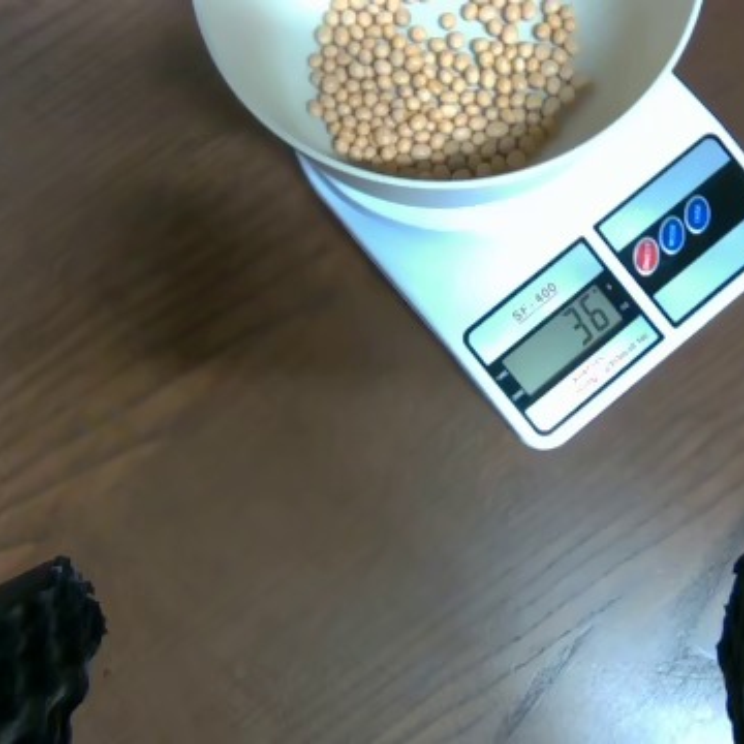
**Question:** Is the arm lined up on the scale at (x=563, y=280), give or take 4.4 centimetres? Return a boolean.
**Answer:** False

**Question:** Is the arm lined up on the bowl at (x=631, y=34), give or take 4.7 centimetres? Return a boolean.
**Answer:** False

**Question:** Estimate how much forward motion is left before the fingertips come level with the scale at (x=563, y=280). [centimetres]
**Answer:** 20.4

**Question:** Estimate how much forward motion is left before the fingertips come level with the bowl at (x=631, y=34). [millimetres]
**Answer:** 198

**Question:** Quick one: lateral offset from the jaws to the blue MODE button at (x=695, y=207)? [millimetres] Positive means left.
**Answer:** -121

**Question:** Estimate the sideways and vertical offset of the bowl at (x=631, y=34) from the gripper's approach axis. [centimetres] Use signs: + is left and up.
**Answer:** [-7.8, 7.6]

